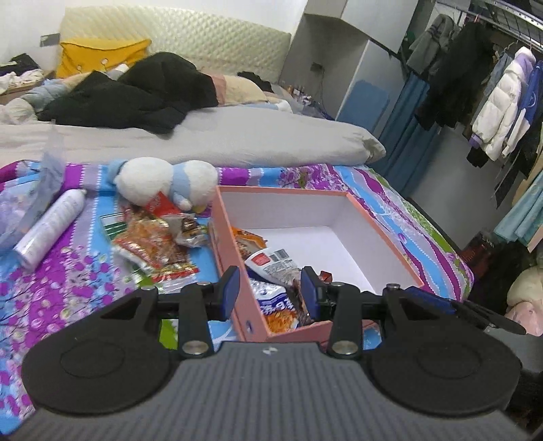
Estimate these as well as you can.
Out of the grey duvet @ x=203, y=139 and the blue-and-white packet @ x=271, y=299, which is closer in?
The blue-and-white packet
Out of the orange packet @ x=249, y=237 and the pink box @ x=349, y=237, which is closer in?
The orange packet
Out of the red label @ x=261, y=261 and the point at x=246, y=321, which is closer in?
The point at x=246, y=321
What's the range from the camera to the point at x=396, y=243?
66.6cm
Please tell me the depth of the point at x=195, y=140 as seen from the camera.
73.5cm
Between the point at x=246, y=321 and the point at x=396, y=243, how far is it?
51.9cm
